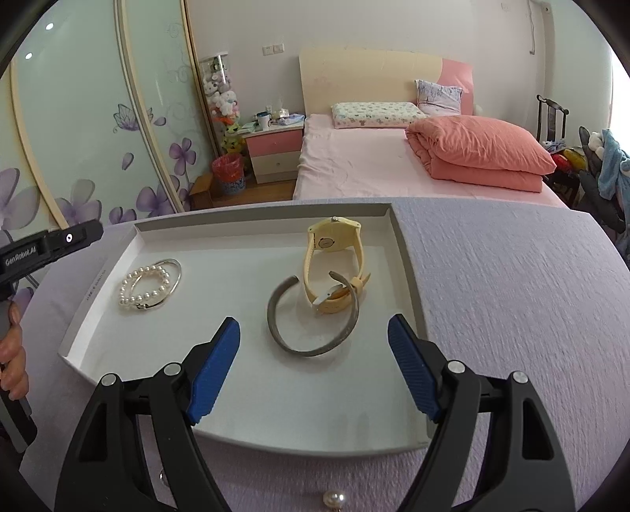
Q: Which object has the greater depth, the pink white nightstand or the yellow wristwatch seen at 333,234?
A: the pink white nightstand
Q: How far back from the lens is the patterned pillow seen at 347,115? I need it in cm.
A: 141.8 cm
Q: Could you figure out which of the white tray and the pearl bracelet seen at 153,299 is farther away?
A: the pearl bracelet
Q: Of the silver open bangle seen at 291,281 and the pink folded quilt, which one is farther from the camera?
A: the pink folded quilt
